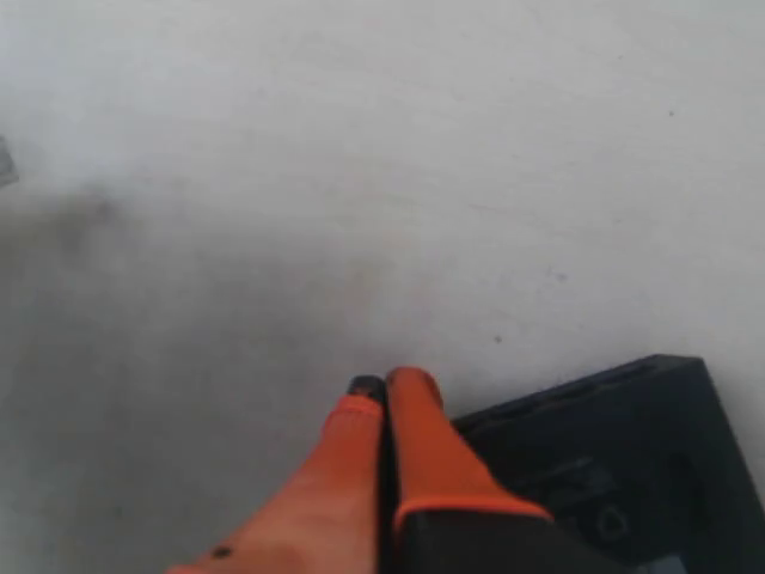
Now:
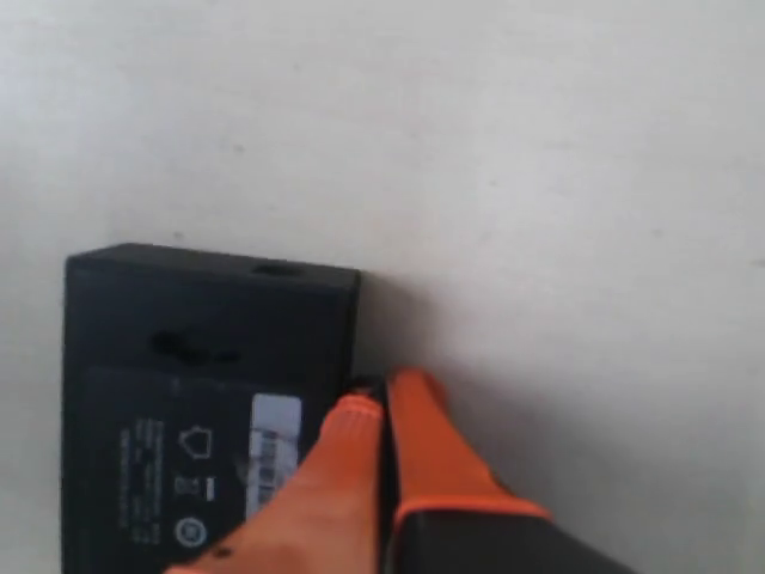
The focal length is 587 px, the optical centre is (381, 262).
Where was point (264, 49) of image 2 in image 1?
[592, 190]
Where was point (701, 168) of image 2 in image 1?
out of view
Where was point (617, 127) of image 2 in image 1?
out of view
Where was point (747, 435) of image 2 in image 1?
out of view
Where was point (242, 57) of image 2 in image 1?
[573, 193]
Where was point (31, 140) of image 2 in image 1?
[390, 233]
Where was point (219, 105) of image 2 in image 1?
[549, 226]
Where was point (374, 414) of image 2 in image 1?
on the gripper
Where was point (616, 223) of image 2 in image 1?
out of view
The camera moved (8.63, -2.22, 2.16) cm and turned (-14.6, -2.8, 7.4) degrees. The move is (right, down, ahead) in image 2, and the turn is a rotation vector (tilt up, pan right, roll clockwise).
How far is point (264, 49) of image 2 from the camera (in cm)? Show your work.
Match in image 1: (592, 190)
Lens distortion: small
With the camera's turn undone = (592, 190) rotated by (14.6, 2.8, -7.4) degrees = (620, -5)
Disparity in x = 620 - 264 = 356 px
Pixels from centre = 620 - 381 = 239 px
Depth = (focal length * move right - pixels from centre * move ahead) / disparity = (587 * 8.63 - 239 * 2.16) / 356 = (5065.81 - 516.24) / 356 = 4549.57 / 356 = 12.8 cm
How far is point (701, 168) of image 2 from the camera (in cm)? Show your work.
Match in image 1: out of view, so can't triangulate
Depth ~ 12.7 cm
